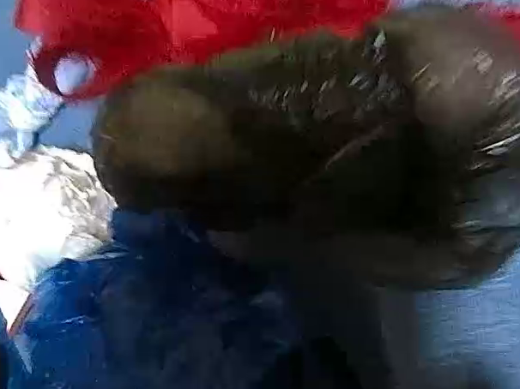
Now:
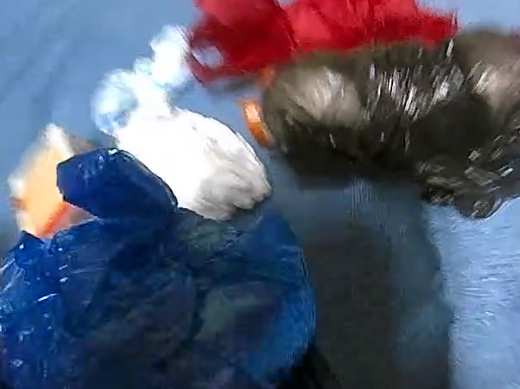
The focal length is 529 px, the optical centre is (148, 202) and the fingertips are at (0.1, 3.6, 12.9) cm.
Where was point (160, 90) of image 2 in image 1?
[30, 115]
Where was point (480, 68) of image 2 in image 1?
[426, 73]
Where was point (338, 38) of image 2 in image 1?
[226, 31]
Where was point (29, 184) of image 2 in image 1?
out of view
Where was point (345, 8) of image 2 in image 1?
out of view
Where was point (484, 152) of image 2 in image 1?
[448, 189]
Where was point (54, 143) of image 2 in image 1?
out of view
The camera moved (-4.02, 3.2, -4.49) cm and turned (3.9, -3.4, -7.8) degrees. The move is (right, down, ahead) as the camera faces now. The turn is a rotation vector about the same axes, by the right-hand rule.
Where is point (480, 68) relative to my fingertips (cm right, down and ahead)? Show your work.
Match in image 1: (426, 73)
Lens distortion: too large to triangulate
Depth ≈ 13.9 cm
Right of the camera ≈ 10.5 cm
Down from the camera ≈ -4.2 cm
From the fingertips = (right, down, depth) - fingertips = (10.5, -4.2, 13.9) - (0.1, 3.6, 12.9) = (10.4, -7.8, 1.0) cm
Between the fingers? no
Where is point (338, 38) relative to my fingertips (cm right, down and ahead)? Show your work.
Match in image 1: (226, 31)
Lens distortion: too large to triangulate
Depth ≈ 20.8 cm
Right of the camera ≈ 8.1 cm
Down from the camera ≈ -7.1 cm
From the fingertips = (right, down, depth) - fingertips = (8.1, -7.1, 20.8) - (0.1, 3.6, 12.9) = (8.0, -10.7, 7.9) cm
Between the fingers? no
